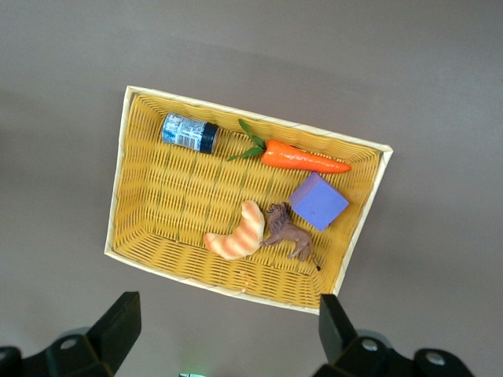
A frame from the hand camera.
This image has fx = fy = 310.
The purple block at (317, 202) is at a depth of 452 mm.
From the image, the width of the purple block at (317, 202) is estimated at 74 mm.
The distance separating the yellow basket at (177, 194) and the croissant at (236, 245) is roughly 138 mm.
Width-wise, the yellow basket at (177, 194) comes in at 382 mm.
